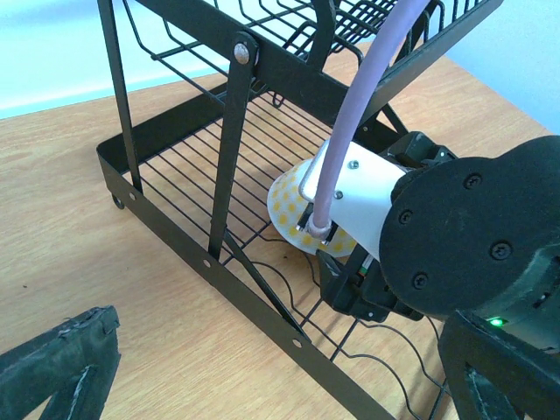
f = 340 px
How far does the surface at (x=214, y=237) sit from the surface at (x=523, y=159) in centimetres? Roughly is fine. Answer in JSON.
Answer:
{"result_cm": 21}
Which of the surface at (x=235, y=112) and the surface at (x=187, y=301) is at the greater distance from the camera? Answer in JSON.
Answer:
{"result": "surface at (x=187, y=301)"}
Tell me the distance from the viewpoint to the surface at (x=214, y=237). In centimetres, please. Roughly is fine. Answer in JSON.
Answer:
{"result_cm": 27}
